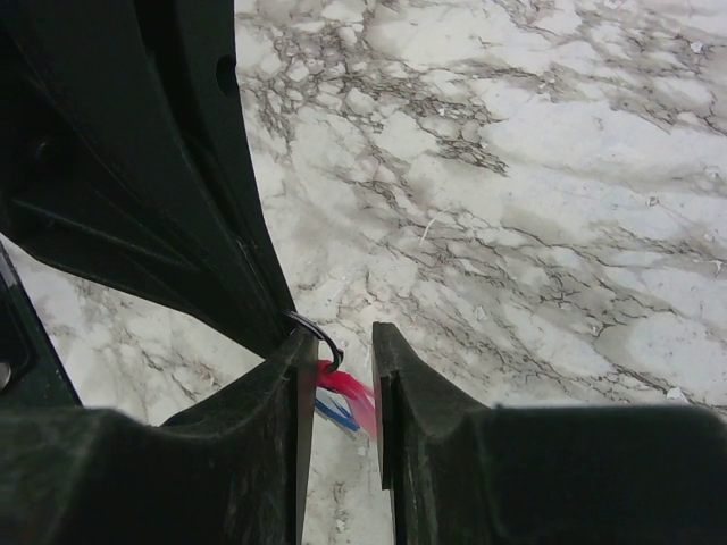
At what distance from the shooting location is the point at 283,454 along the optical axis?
8.6 cm

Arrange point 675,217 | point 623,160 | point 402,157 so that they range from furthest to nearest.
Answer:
point 402,157
point 623,160
point 675,217

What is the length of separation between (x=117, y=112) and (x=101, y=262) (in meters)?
0.062

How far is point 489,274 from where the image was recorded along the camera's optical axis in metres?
0.323

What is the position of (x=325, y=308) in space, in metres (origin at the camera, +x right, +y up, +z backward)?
(-0.031, -0.026, -0.348)

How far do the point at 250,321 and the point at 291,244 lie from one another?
257mm

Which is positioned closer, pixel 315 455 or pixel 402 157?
pixel 315 455

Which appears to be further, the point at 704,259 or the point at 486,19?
the point at 486,19

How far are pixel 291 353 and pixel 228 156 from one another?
51mm

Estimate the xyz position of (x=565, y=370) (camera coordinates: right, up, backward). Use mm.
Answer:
(127, -61, -282)

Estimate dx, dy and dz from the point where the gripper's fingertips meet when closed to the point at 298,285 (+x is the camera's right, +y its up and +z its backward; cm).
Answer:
(-4.8, 0.9, -21.4)

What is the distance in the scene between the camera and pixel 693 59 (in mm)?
350

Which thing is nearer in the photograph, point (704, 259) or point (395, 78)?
point (704, 259)

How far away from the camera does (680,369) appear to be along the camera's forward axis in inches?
10.43

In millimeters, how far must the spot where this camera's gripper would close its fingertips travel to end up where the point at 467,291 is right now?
190

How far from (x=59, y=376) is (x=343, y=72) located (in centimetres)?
39.2

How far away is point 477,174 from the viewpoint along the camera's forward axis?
14.20 inches

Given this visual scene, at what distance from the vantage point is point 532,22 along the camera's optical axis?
0.413 metres

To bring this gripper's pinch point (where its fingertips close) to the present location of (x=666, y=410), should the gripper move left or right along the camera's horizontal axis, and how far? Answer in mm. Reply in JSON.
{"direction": "right", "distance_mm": 31}

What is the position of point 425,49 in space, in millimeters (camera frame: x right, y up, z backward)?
(59, 221, -436)

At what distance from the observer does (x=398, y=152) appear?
1.286ft

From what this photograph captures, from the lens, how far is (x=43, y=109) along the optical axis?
92mm

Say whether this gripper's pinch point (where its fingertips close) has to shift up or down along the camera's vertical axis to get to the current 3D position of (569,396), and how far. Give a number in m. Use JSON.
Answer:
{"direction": "down", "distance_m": 0.058}

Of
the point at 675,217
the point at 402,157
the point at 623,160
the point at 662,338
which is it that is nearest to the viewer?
the point at 662,338

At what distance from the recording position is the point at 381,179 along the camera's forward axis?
15.14 inches

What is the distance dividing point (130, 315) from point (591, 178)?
40.1 cm

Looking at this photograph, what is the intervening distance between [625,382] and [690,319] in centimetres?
5.7
